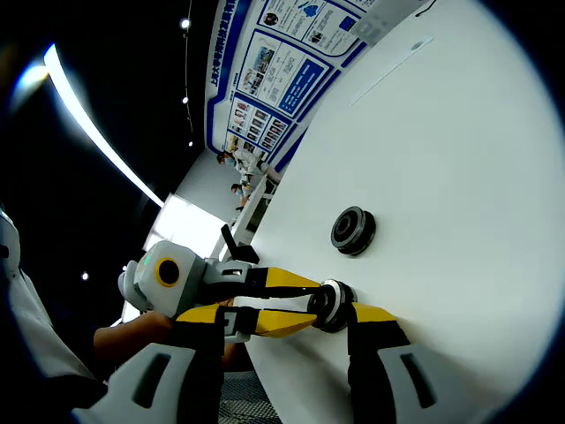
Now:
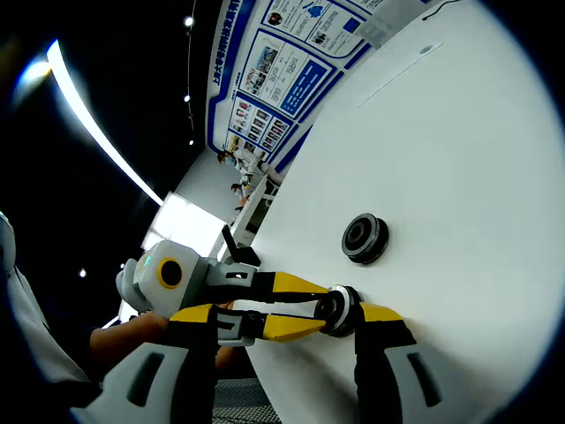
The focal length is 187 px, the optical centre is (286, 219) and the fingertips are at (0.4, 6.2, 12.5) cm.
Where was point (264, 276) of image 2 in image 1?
[257, 272]
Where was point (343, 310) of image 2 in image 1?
[334, 304]
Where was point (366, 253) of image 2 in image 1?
[353, 244]
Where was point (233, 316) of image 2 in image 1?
[230, 312]
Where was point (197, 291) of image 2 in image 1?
[195, 289]
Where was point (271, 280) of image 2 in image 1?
[264, 275]
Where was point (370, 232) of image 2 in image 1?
[356, 224]
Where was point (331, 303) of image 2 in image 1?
[323, 297]
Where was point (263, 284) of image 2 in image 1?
[256, 280]
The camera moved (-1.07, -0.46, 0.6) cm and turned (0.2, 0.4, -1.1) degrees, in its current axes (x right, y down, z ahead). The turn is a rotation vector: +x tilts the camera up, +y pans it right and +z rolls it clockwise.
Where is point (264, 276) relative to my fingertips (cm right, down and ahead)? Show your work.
Match in image 1: (257, 272)
Lens distortion: small
Corrected for the turn = (257, 272) rotated by (-0.2, -0.4, 1.1) degrees = (255, 272)
Shift in x = 255 - 264 = -9 px, too small to triangulate
Estimated depth ~ 16.0 cm
Right of the camera ~ -1.9 cm
Down from the camera ~ 5.1 cm
From the fingertips = (right, down, depth) - fingertips = (-1.9, 5.1, 16.0) - (0.4, 6.2, 12.5) = (-2.3, -1.1, 3.5) cm
Would closing now pinch that exact spot? no
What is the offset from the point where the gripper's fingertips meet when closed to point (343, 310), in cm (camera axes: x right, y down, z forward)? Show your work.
Match in image 1: (334, 304)
Lens distortion: too large to triangulate
Estimated depth ~ 11.9 cm
Right of the camera ~ 4.1 cm
Down from the camera ~ 6.6 cm
From the fingertips = (right, down, depth) - fingertips = (4.1, 6.6, 11.9) - (0.4, 6.2, 12.5) = (3.7, 0.4, -0.6) cm
Would closing now pinch that exact spot? maybe
